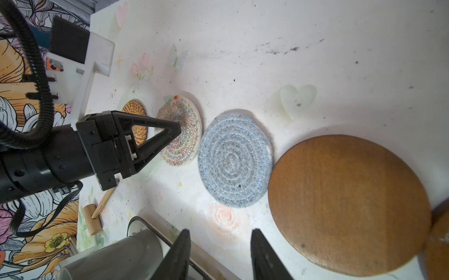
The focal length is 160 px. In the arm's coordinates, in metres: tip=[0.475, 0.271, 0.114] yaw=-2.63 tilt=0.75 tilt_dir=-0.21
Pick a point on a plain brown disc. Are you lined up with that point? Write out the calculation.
Plain brown disc: at (349, 206)
Spot straight below the gripper: (265, 199)
Error right in the image ≈ 0.070 m
Error up in the image ≈ 0.006 m (measured in the arm's xy plane; from this camera angle, the point appears below the landing spot)
Image right, in the arm's axes = (cos(yaw), sin(yaw)) = (cos(-2.63), sin(-2.63)) = (-0.872, -0.490)
Image up, in the arm's axes = (-sin(yaw), cos(yaw)) = (0.490, -0.872)
Move = error right × image right + error up × image up = 0.070 × (-0.872, -0.490) + 0.006 × (0.490, -0.872) = (-0.058, -0.040) m
Goal = tip + move = (0.475, 0.271) + (-0.058, -0.040) = (0.417, 0.231) m
Distance to move = √((-0.058)² + (-0.040)²) = 0.070 m
Lined up (within 0.02 m)? 0.070 ≥ 0.02, so no
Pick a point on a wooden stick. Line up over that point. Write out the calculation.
Wooden stick: at (108, 195)
Spot straight below the gripper: (265, 199)
Error right in the image ≈ -0.384 m
Error up in the image ≈ -0.055 m (measured in the arm's xy plane; from this camera angle, the point appears above the landing spot)
Image right, in the arm's axes = (cos(yaw), sin(yaw)) = (cos(-2.63), sin(-2.63)) = (-0.872, -0.490)
Image up, in the arm's axes = (-sin(yaw), cos(yaw)) = (0.490, -0.872)
Move = error right × image right + error up × image up = -0.384 × (-0.872, -0.490) + (-0.055) × (0.490, -0.872) = (0.308, 0.236) m
Goal = tip + move = (0.475, 0.271) + (0.308, 0.236) = (0.783, 0.507) m
Distance to move = √(0.308² + 0.236²) = 0.388 m
Lined up before moving (within 0.02 m)? 0.388 ≥ 0.02, so no
